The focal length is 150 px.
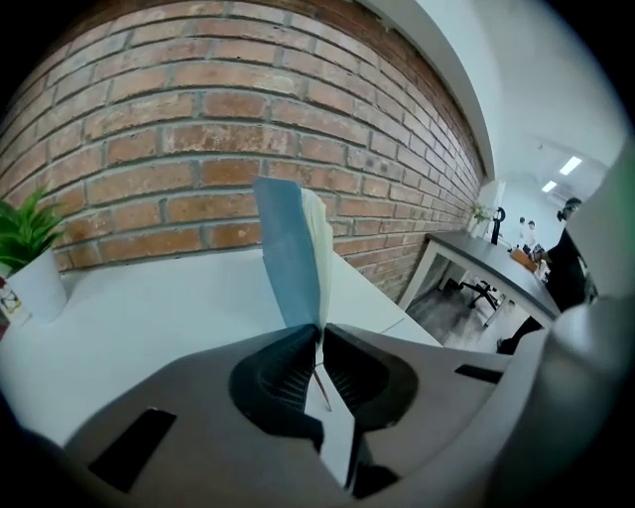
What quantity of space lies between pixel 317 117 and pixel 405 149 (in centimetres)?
32.4

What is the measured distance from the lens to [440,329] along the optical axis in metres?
1.01

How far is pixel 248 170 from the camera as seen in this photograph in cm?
24.4

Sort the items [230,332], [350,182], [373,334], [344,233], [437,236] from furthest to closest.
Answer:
[437,236]
[344,233]
[350,182]
[230,332]
[373,334]

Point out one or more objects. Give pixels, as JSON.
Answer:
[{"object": "blue cover", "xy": [289, 252]}]

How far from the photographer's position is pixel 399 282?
0.80m

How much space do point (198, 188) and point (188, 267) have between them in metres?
0.15

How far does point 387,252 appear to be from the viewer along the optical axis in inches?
23.09

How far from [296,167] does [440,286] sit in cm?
210.5

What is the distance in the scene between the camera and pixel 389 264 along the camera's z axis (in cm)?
64.2

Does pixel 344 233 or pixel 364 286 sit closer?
pixel 364 286

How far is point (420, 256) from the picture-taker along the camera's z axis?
2.633 ft

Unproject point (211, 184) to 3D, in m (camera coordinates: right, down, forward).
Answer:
(-0.191, -0.125, 0.224)

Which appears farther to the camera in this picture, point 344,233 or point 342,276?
point 344,233

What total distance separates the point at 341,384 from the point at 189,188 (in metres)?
0.34

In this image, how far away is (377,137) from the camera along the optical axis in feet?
1.07

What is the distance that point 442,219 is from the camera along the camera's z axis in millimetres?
760

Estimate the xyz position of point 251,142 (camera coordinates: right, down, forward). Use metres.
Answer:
(-0.119, -0.201, 0.222)
